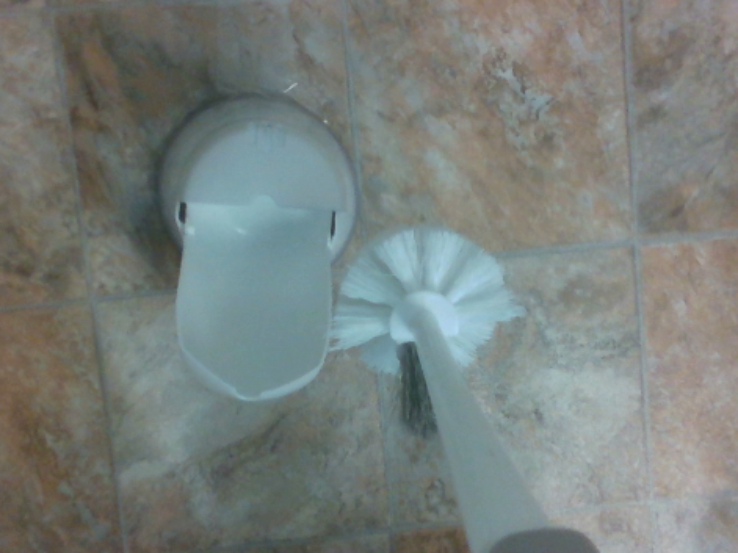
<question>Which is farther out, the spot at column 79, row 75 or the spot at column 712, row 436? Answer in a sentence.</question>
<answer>Comparing how far the spot at column 79, row 75 and the spot at column 712, row 436 are from the camera, the farther is the spot at column 712, row 436.</answer>
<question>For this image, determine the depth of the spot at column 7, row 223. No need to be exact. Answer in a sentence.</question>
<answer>The camera is separated from the spot at column 7, row 223 by 655 mm.</answer>
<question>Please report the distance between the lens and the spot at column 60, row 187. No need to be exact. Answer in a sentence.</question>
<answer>The camera is separated from the spot at column 60, row 187 by 655 mm.</answer>
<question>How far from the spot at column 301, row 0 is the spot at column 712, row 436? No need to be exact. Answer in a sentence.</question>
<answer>The actual distance between the spot at column 712, row 436 and the spot at column 301, row 0 is close to 446 mm.</answer>
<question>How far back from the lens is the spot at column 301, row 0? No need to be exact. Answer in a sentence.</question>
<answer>The spot at column 301, row 0 lies at roughly 655 mm from the camera.</answer>
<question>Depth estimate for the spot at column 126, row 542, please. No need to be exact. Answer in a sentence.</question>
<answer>The distance between the lens and the spot at column 126, row 542 is 698 mm.</answer>
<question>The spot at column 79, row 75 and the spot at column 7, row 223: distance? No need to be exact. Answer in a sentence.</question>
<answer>The real-world distance between the spot at column 79, row 75 and the spot at column 7, row 223 is approximately 114 mm.</answer>
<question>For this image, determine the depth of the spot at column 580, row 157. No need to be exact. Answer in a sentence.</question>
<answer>The spot at column 580, row 157 sits 697 mm from the camera.</answer>
